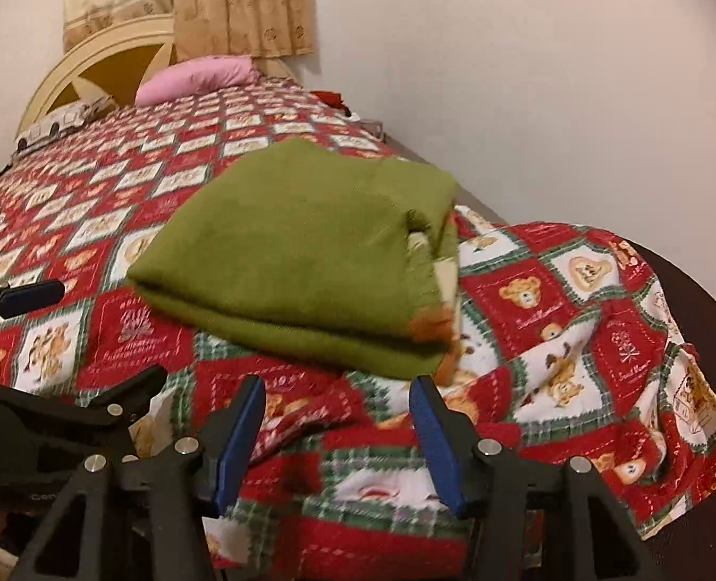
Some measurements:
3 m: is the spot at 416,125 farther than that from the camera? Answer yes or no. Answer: no
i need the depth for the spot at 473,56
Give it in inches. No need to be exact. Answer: about 43 in
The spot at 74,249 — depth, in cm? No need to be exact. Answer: about 26 cm
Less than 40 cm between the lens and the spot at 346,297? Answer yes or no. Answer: yes
